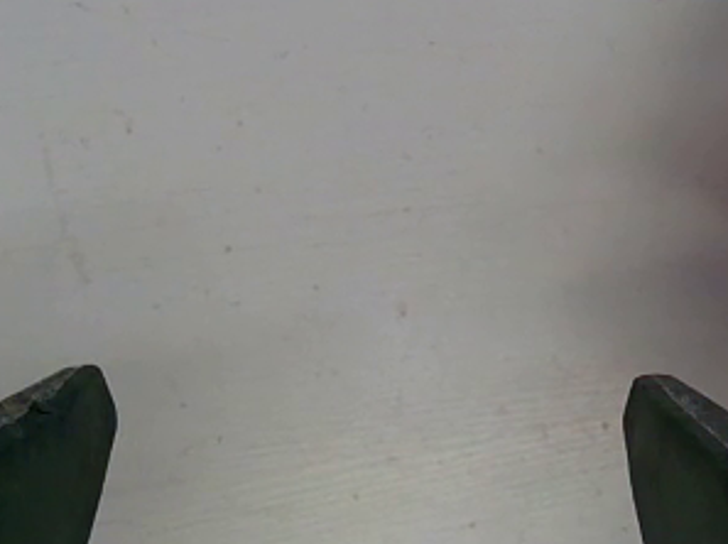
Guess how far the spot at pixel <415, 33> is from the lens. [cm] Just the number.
41.1
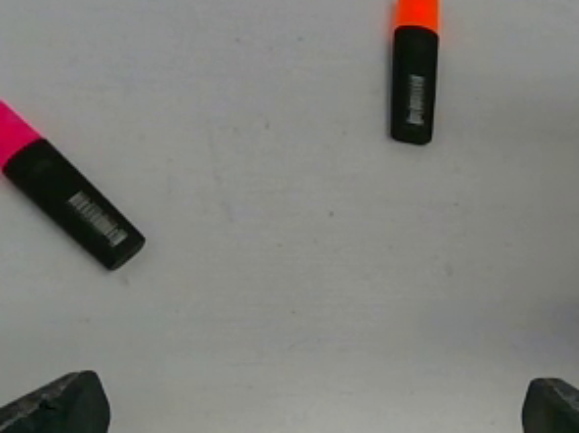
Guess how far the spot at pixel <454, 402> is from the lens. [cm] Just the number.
37.0
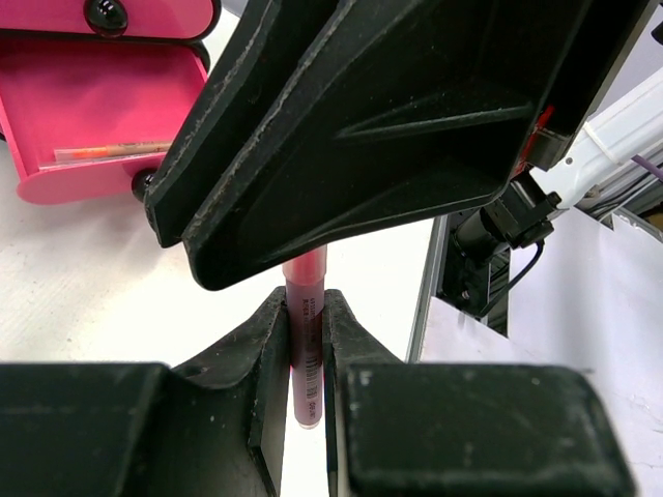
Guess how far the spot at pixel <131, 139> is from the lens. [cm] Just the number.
36.2
